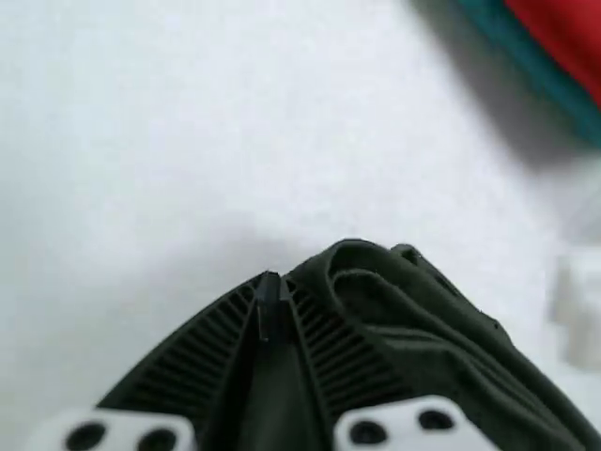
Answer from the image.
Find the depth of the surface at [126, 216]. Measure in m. 0.172
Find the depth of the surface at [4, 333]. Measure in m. 0.175
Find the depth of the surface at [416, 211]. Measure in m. 0.167
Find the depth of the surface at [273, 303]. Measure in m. 0.120
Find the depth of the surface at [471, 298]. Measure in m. 0.166
